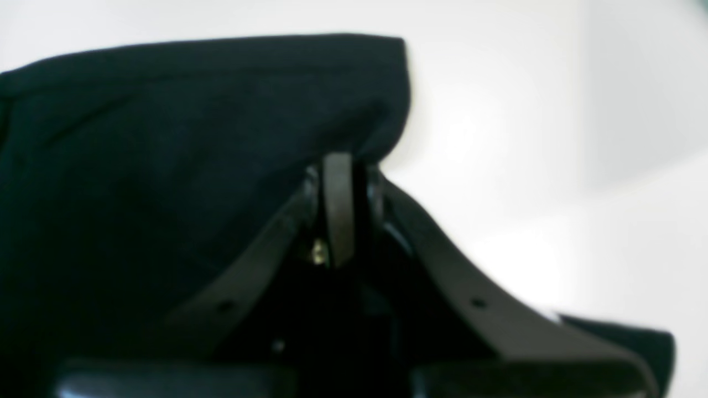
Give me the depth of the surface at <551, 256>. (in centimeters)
~11.5 centimeters
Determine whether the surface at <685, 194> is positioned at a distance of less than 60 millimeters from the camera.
Nope
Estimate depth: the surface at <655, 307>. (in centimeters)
~10.8 centimeters
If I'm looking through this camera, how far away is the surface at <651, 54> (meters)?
~0.118 meters
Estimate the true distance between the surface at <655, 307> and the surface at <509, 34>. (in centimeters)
~11.9 centimeters
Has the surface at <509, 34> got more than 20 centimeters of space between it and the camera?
Nope
